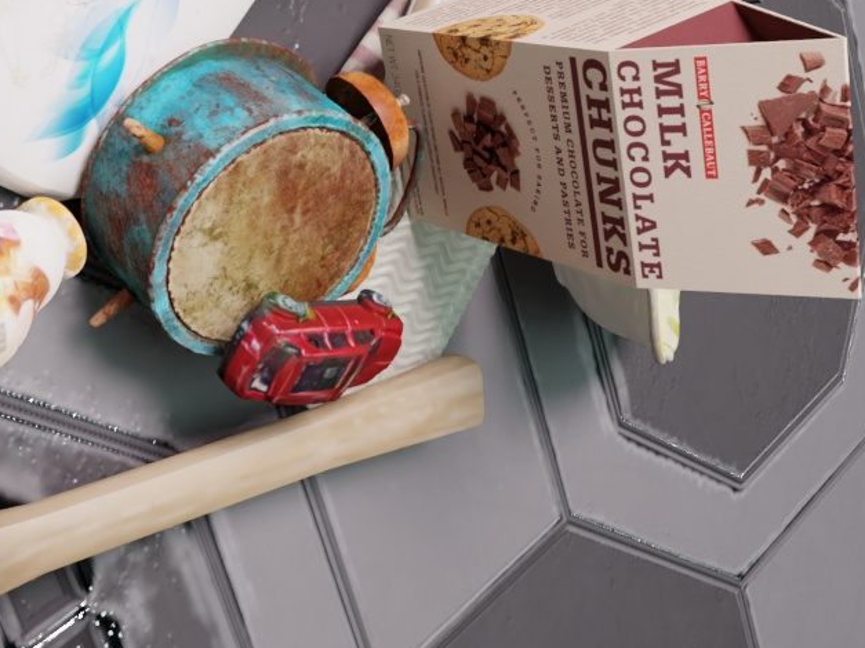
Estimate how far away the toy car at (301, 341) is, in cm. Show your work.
Edges: (224, 352), (401, 345)
True size ≈ 7.3 cm
Size in the image = sqrt((401 - 224)^2 + (352 - 345)^2) = 177 px
Focal length ≈ 1270 px
Depth = focal length * true size / size in the image = 1270 * 7.3 / 177 = 52.4 cm
